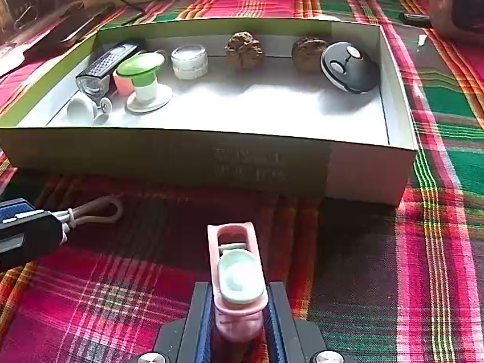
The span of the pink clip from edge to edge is 17 mm.
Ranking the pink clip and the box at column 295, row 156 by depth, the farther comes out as the box.
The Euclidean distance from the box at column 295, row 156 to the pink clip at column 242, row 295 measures 67 mm.
